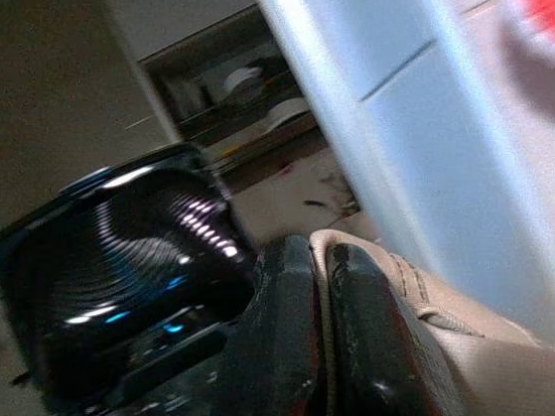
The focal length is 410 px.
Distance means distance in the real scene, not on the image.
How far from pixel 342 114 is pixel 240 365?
1.099ft

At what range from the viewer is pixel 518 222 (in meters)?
0.221

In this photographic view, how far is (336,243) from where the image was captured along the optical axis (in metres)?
0.095

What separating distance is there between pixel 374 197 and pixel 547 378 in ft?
1.023

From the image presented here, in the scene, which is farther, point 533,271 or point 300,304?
point 533,271

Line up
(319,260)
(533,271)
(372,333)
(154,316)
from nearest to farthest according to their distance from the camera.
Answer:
(372,333), (319,260), (533,271), (154,316)

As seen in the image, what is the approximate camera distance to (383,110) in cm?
32.7

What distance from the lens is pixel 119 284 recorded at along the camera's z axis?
794 millimetres

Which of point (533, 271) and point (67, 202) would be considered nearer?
point (533, 271)

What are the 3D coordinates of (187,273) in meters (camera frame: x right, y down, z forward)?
(-0.173, 0.126, 0.785)

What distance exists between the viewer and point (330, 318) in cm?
7.3

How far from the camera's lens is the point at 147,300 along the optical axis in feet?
2.573

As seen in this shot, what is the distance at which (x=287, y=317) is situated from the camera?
64 mm

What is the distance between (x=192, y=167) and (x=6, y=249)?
421 millimetres

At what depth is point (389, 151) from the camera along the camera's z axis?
0.343 m

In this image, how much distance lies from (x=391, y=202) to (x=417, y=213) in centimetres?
2.9

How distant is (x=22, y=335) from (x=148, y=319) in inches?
11.11

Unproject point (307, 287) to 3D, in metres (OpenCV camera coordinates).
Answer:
(0.005, 0.014, 0.071)

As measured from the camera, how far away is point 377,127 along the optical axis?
0.346 meters

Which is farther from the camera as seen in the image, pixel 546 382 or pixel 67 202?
pixel 67 202

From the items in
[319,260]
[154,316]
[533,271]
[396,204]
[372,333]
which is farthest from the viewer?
[154,316]

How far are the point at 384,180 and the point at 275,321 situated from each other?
31.3cm

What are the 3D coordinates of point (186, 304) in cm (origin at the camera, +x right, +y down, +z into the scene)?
(-17.5, 18.6, 78.3)
